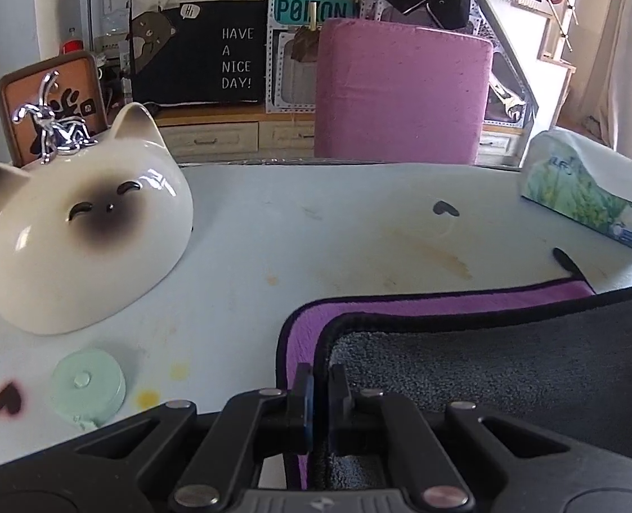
[INFO] more distant: the spot at [416, 110] or the spot at [496, 102]: the spot at [496, 102]
[INFO] the spot at [129, 55] vs the spot at [55, 350] closest: the spot at [55, 350]
[INFO] which farther the spot at [243, 142] or the spot at [411, 168]: the spot at [243, 142]
[INFO] depth reading for the spot at [21, 102]: 0.21 m
[INFO] estimated 3D distance, the spot at [129, 55] to the spot at [21, 102]: 1.74 m
[INFO] real distance the spot at [416, 110] to the spot at [243, 142]: 0.79 m
